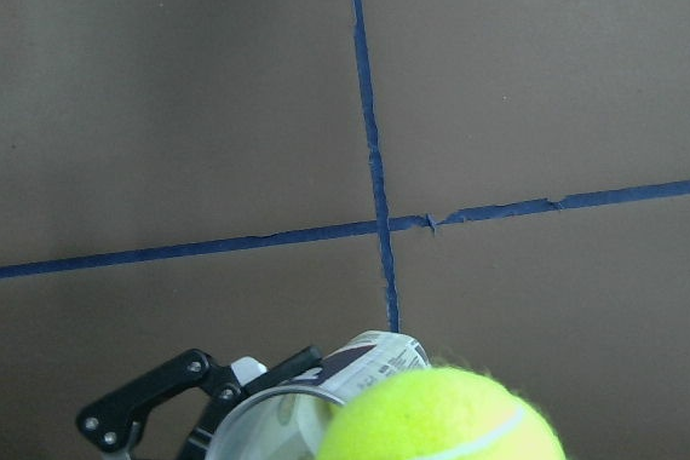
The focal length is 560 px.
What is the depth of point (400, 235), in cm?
43.3
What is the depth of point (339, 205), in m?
0.44
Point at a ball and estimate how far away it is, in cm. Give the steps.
Pixel: (438, 444)
Edges: (322, 443), (559, 443)
Size in the image = 559 - 322 = 237 px
True size ≈ 6.7 cm
Distance = focal length * true size / size in the image = 560 * 6.7 / 237 = 15.8 cm
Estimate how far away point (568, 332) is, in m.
0.41
